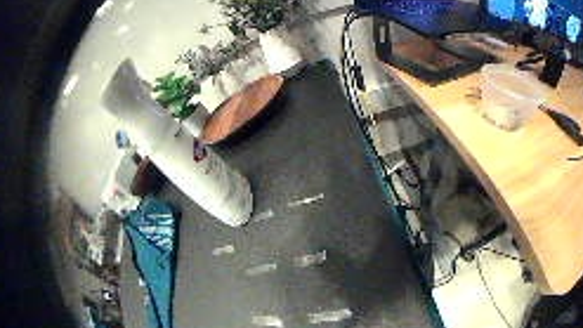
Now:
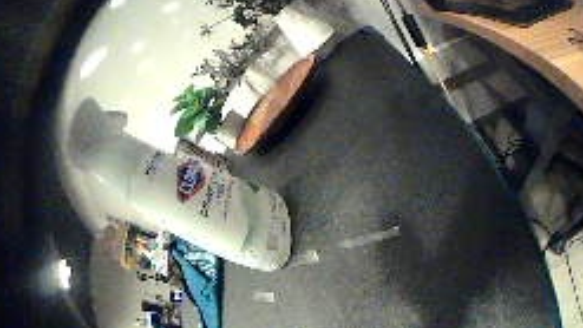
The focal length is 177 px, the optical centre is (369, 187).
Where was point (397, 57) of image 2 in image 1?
[341, 93]
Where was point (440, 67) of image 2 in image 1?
[377, 102]
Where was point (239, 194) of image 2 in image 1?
[225, 168]
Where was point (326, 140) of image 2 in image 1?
[283, 145]
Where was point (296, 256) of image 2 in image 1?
[255, 216]
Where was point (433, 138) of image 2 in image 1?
[348, 152]
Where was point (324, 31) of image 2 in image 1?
[295, 57]
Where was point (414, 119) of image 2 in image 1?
[340, 140]
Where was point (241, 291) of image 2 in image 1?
[200, 253]
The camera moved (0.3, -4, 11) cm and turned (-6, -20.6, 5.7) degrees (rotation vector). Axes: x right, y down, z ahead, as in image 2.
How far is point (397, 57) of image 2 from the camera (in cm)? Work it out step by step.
In image 1: (341, 93)
Lens distortion: too large to triangulate
Estimated depth ≈ 21.3 cm
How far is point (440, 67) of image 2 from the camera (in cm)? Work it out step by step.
In image 1: (377, 102)
Lens distortion: too large to triangulate
Estimated depth ≈ 52.2 cm
